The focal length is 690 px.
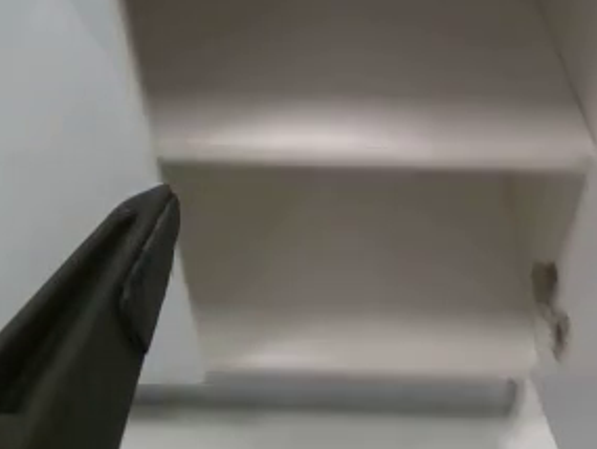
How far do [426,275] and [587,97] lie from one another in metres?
0.320

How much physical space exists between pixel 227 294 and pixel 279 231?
0.361 ft

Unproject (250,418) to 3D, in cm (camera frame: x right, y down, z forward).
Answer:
(-5.8, 23.7, 84.5)

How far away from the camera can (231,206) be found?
3.021 ft

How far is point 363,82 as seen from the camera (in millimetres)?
646

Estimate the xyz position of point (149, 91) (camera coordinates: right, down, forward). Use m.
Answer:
(-0.135, -0.121, 0.646)

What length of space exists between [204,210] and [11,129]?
367 millimetres

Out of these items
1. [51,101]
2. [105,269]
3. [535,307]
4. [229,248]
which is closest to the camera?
[105,269]

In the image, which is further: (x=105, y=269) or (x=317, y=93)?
(x=317, y=93)

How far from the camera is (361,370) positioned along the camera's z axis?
2.456 ft

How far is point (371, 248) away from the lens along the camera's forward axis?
85.4cm

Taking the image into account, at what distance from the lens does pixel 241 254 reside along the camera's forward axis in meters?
0.868

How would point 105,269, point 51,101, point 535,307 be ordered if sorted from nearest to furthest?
1. point 105,269
2. point 51,101
3. point 535,307

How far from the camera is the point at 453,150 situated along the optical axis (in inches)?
21.94

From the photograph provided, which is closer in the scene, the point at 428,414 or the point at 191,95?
the point at 191,95

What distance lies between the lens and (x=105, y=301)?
101mm

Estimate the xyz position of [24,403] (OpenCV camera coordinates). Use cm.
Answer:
(-3.2, 2.1, 8.6)

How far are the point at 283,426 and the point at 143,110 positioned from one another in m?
0.448

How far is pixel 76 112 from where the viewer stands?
55.1 centimetres

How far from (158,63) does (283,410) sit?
433mm

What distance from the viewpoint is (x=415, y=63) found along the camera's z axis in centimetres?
66.9

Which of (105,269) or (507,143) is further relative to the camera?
(507,143)

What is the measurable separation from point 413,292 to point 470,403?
0.160 metres
